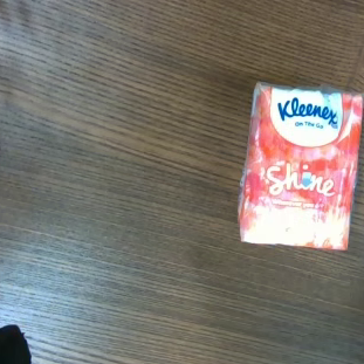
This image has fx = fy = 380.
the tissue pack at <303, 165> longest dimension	2.9 inches
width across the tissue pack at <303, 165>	2.0 inches
